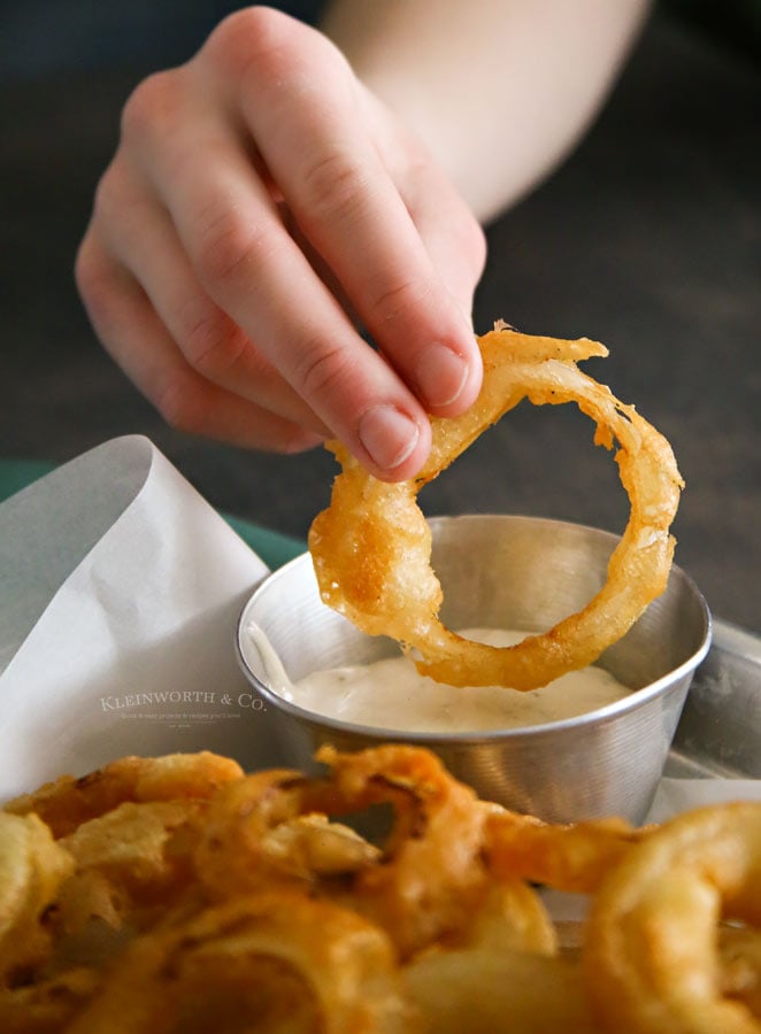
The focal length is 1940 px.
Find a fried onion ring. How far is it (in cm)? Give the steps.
Pixel: (399, 531)
Edges: (347, 617), (654, 431)
Span in pixels = sqrt((654 - 347)^2 + (617 - 431)^2) = 359 px
Physical span ≈ 4.9 cm
Depth = focal length * physical span / span in pixels = 1940 * 4.9 / 359 = 26.5 cm
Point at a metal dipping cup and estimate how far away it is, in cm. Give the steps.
Pixel: (520, 601)
Edges: (240, 625), (685, 694)
Span in pixels = sqrt((685 - 240)^2 + (694 - 625)^2) = 450 px
Physical span ≈ 6.4 cm
Depth = focal length * physical span / span in pixels = 1940 * 6.4 / 450 = 27.6 cm
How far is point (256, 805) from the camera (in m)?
0.198
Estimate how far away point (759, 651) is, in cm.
27.5
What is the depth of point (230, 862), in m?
0.194
